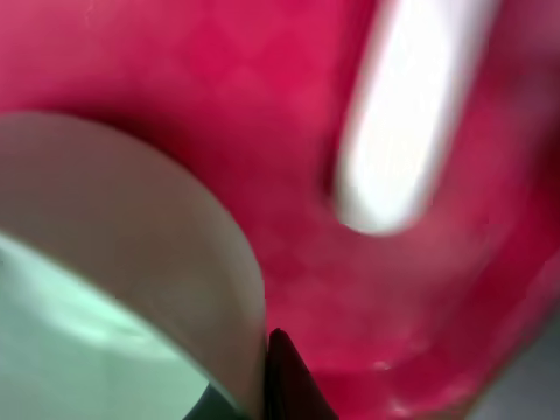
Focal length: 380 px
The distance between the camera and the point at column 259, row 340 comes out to 8.1 centimeters.
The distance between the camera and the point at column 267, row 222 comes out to 11.5 centimeters.
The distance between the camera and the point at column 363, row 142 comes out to 9.0 centimeters.
